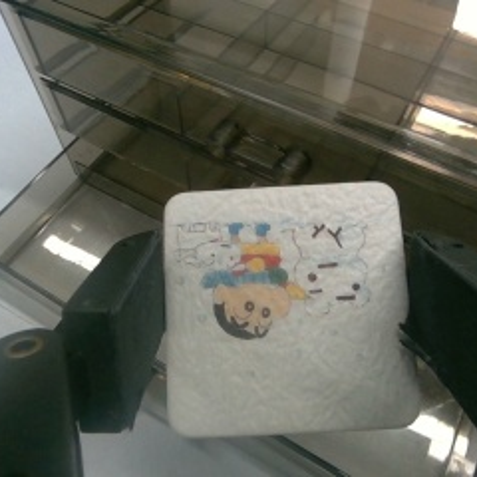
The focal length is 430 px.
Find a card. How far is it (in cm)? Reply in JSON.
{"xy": [291, 362], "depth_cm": 8.3}
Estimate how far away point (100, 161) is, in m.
0.227
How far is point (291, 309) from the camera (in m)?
0.085
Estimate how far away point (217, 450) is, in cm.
17.0
